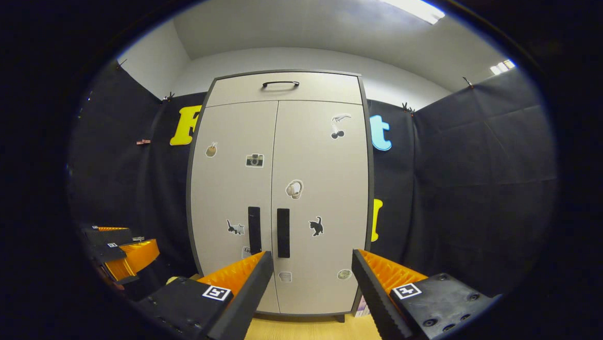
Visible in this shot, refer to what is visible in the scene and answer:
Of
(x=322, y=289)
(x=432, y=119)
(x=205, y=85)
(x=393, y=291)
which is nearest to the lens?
(x=393, y=291)

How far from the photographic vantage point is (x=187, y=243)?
0.674 metres

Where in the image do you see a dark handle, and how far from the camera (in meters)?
(280,82), 0.451 meters

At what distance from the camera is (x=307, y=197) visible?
1.293 feet

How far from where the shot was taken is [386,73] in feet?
4.107

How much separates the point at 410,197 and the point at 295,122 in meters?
0.885

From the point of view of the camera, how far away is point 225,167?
407 mm

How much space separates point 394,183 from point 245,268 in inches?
37.16

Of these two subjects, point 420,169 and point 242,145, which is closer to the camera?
point 242,145

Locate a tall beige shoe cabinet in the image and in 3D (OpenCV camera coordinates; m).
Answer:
(281, 195), at (-0.048, 0.069, 0.395)

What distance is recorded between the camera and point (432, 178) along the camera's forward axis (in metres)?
0.779

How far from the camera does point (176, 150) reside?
76.3cm

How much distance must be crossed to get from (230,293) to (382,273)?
10.4cm

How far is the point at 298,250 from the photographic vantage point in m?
0.373

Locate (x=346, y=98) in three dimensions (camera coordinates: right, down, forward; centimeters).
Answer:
(13.1, -24.6, 44.3)

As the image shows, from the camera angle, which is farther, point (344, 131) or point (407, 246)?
point (407, 246)

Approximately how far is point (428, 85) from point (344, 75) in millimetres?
1915

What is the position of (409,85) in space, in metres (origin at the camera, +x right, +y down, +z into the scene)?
(1.116, -1.036, 1.251)

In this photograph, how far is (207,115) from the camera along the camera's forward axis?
1.437 feet
